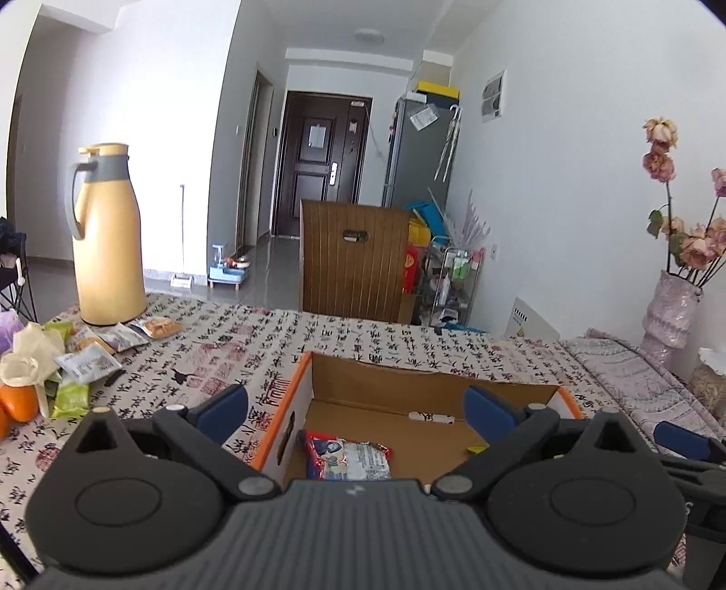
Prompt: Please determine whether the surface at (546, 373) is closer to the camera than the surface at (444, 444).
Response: No.

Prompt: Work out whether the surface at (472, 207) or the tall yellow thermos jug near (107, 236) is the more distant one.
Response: The surface at (472, 207).

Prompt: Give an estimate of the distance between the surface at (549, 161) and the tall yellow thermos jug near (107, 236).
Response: 1598 millimetres.

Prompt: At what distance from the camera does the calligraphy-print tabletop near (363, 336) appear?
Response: 589 millimetres.

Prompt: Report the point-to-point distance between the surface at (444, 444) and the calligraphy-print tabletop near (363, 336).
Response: 269 millimetres.

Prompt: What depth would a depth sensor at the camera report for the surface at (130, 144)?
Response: 2120 millimetres.

